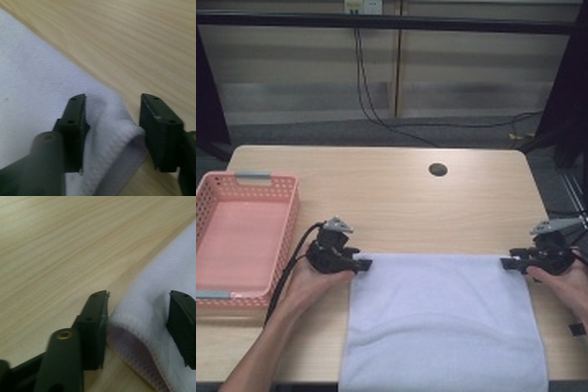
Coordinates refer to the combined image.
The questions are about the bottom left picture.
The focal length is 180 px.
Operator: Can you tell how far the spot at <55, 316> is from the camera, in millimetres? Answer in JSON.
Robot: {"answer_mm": 111}
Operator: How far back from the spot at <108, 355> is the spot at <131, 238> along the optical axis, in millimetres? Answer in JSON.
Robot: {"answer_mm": 53}
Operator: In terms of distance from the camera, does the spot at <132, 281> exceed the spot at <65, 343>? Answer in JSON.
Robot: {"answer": true}
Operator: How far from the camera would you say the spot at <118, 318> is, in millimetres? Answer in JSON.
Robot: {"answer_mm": 89}
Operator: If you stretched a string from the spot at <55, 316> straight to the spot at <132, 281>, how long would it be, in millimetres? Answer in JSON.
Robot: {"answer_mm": 57}
